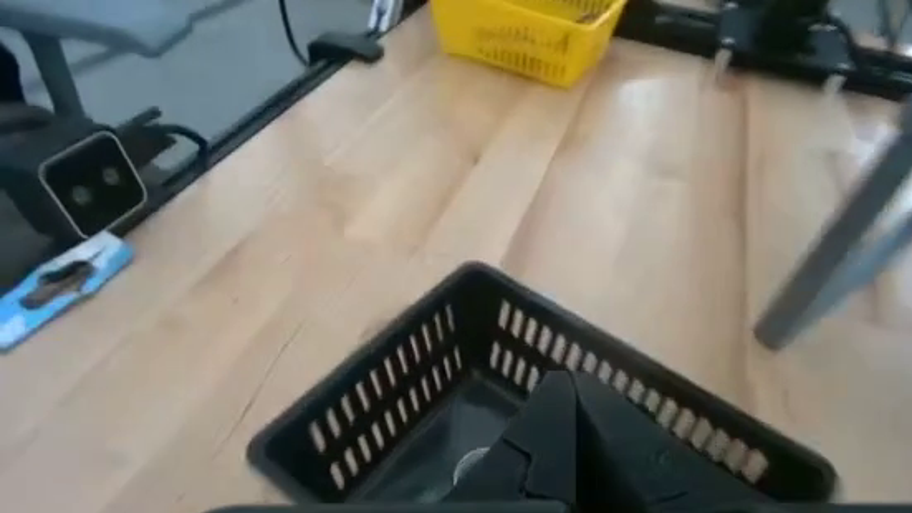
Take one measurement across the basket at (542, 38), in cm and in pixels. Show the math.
Actual size ≈ 14.5 cm
Edge pixels: (441, 43), (606, 43)
Apparent size = 606 - 441 = 165 px
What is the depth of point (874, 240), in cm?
35.7
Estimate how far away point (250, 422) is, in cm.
22.3
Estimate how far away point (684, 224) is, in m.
0.347
